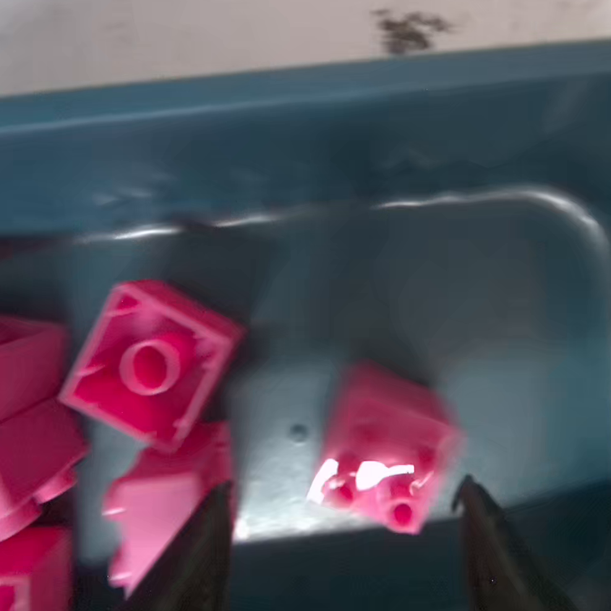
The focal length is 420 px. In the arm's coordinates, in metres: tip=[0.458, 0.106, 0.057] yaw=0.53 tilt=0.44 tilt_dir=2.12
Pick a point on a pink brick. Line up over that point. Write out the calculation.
Pink brick: pixel (153, 360)
Where the gripper would land: (344, 465)
Offset right in the picture: about -0.052 m
Offset up in the picture: about 0.027 m
Picture right, in the arm's axes = (cos(yaw), sin(yaw)) = (cos(0.53), sin(0.53)) = (0.863, 0.506)
Picture up, in the arm's axes = (-sin(yaw), cos(yaw)) = (-0.506, 0.863)
Move = offset right * picture right + offset up * picture up = -0.052 * (0.863, 0.506) + 0.027 * (-0.506, 0.863) = (-0.059, -0.003) m
New position = tip + move = (0.458, 0.106) + (-0.059, -0.003) = (0.399, 0.103) m
Distance to move = sqrt((-0.059)^2 + (-0.003)^2) = 0.059 m
Lined up before moving (within 0.02 m)? 0.059 >= 0.02, so no
